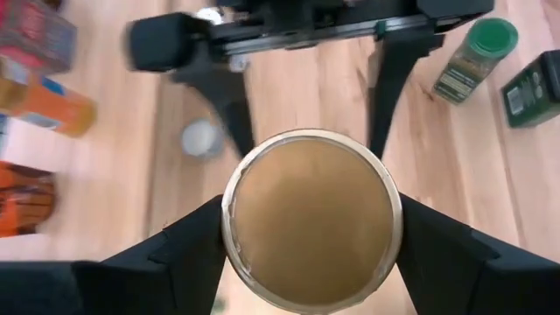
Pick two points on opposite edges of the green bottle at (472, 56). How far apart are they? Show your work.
Physical span ≈ 4.2 cm
Opposite edges: (460, 45), (489, 73)
Apparent span = √((489 - 460)² + (73 - 45)²) = 40 px
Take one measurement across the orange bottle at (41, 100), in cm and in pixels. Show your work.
Physical span ≈ 4.4 cm
Opposite edges: (30, 123), (51, 81)
Apparent span = √((51 - 30)² + (123 - 81)²) = 47 px
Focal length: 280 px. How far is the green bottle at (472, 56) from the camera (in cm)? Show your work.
Depth = focal length × physical span / apparent span = 280 × 4.2 / 40 = 29.4 cm
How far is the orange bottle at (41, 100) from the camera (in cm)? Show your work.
Depth = focal length × physical span / apparent span = 280 × 4.4 / 47 = 26.2 cm
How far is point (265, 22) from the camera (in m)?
0.15
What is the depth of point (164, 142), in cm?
44.8
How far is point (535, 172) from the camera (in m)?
0.34
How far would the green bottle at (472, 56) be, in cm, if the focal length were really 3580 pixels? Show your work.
Depth = focal length × physical span / apparent span = 3580 × 4.2 / 40 = 375.9 cm
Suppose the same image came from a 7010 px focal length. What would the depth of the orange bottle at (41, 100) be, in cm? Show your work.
Depth = focal length × physical span / apparent span = 7010 × 4.4 / 47 = 656.3 cm
